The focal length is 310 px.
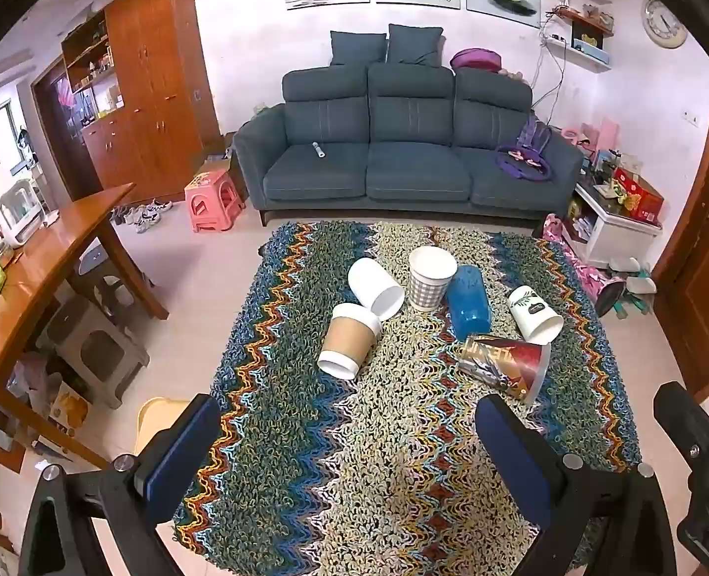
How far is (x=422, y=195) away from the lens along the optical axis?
150.8 centimetres

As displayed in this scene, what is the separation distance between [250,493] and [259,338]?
0.233 m

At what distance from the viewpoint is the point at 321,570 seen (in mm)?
217

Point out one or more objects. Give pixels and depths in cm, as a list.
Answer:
- checked cup (430, 279): 41.6 cm
- zigzag rug (295, 474): 30.1 cm
- red printed cup (508, 368): 32.8 cm

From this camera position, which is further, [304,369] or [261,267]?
[261,267]

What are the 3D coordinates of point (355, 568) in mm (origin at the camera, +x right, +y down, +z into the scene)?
(4, 293, 219)

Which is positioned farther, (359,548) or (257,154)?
(257,154)

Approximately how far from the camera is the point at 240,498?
275mm

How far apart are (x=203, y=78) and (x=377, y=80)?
130.9 cm

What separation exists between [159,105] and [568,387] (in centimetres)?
267.0

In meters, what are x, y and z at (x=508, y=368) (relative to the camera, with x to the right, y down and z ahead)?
(0.188, 0.094, 0.328)

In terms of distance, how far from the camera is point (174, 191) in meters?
2.180

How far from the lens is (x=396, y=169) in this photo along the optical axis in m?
1.560

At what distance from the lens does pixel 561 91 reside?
155.0 cm

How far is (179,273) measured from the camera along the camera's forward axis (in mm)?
1587

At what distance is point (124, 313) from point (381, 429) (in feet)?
5.596

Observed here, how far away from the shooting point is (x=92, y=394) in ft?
3.309
